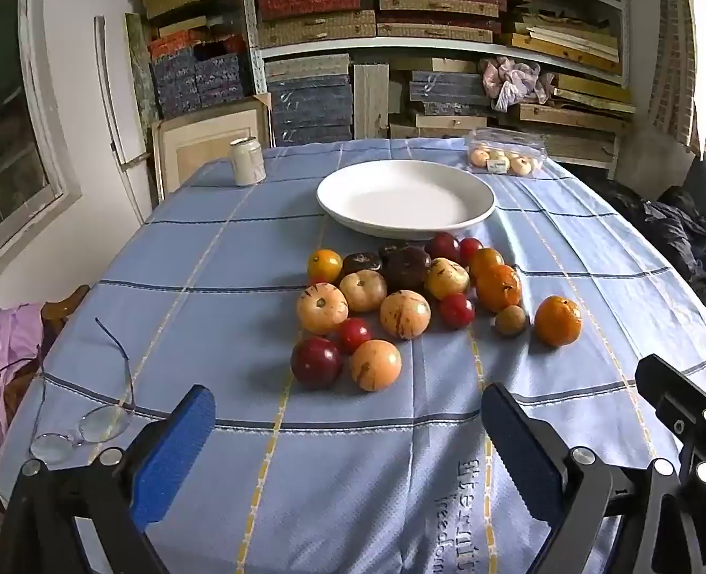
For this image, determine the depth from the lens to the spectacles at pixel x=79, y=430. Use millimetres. 209 mm
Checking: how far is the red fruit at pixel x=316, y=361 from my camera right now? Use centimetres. 24.3 cm
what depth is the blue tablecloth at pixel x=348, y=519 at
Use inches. 6.7 in
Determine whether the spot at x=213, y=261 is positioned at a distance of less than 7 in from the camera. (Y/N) N
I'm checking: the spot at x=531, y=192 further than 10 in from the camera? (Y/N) Y
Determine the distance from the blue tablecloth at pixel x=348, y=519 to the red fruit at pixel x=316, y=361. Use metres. 0.118 m
